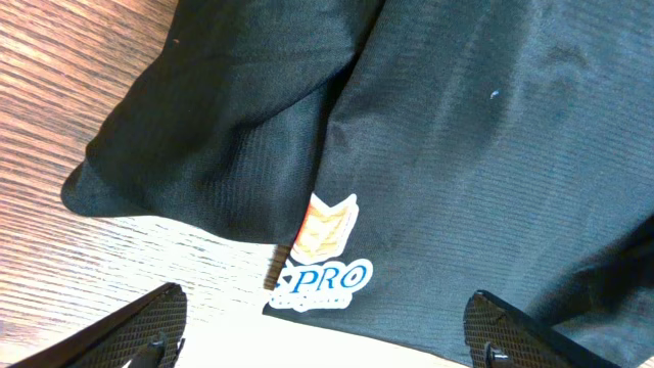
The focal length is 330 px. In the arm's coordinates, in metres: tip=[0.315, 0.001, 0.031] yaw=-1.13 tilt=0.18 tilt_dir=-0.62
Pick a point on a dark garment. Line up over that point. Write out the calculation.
Dark garment: at (455, 108)
Where the gripper would land: (311, 238)
Error right in the image ≈ 0.056 m
Error up in the image ≈ 0.048 m
Image right, in the arm's axes = (cos(yaw), sin(yaw)) = (cos(-1.13), sin(-1.13)) = (0.427, -0.904)
Image up, in the arm's axes = (-sin(yaw), cos(yaw)) = (0.904, 0.427)
Move = error right × image right + error up × image up = 0.056 × (0.427, -0.904) + 0.048 × (0.904, 0.427) = (0.067, -0.030) m
Target = tip + move = (0.315, 0.001) + (0.067, -0.030) = (0.382, -0.029) m
Distance to move = √(0.067² + (-0.030)²) = 0.073 m
Lined up before moving (within 0.02 m)? 0.073 ≥ 0.02, so no
